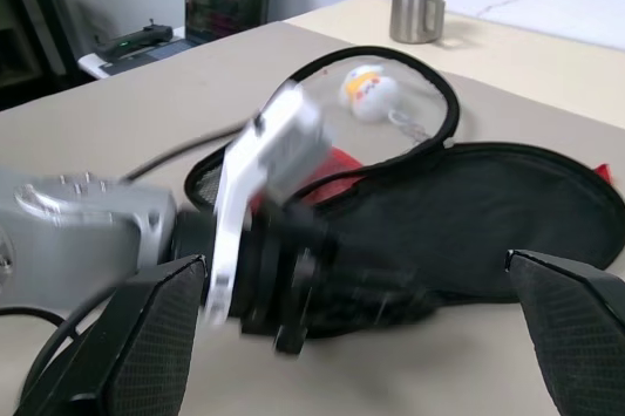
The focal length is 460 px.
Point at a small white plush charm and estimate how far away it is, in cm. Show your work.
Location: (368, 93)
Opposite edges: (348, 74), (391, 111)
Span in the image = sqrt((391 - 348)**2 + (111 - 74)**2) = 57 px
True span ~ 6.1 cm
Depth = focal length * true span / span in the image = 460 * 6.1 / 57 = 49.2 cm
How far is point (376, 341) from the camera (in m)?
0.295
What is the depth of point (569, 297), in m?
0.081
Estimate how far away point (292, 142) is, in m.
0.212
